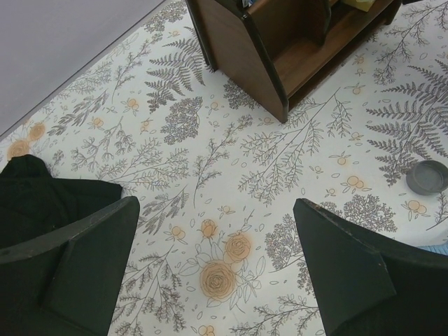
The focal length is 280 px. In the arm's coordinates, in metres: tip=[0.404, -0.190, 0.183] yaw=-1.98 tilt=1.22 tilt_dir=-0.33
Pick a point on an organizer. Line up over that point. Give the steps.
Organizer: at (277, 47)
Spot straight below the gripper: (249, 235)
Offset right in the image: about 0.044 m
Offset up in the image: about 0.187 m
Image right, in the arm's axes = (cos(yaw), sin(yaw)) = (cos(-1.98), sin(-1.98)) = (-0.398, -0.917)
Image up, in the arm's axes = (-sin(yaw), cos(yaw)) = (0.917, -0.398)
Move = offset right * image right + offset up * image up = 0.044 * (-0.398, -0.917) + 0.187 * (0.917, -0.398) = (0.154, -0.115) m
New position = tip + move = (0.404, -0.190) + (0.154, -0.115) = (0.558, -0.305) m
Length of the move = sqrt(0.154^2 + (-0.115)^2) = 0.192 m
Already lined up (within 0.02 m)? 0.192 >= 0.02, so no
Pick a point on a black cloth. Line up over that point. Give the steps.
Black cloth: at (39, 203)
Spot straight below the gripper: (249, 235)
Offset right in the image: about -0.264 m
Offset up in the image: about 0.043 m
Image right, in the arm's axes = (cos(yaw), sin(yaw)) = (cos(-1.98), sin(-1.98)) = (-0.398, -0.917)
Image up, in the arm's axes = (-sin(yaw), cos(yaw)) = (0.917, -0.398)
Move = offset right * image right + offset up * image up = -0.264 * (-0.398, -0.917) + 0.043 * (0.917, -0.398) = (0.145, 0.225) m
New position = tip + move = (0.404, -0.190) + (0.145, 0.225) = (0.549, 0.035) m
Length of the move = sqrt(0.145^2 + 0.225^2) = 0.268 m
Already lined up (within 0.02 m)? 0.268 >= 0.02, so no
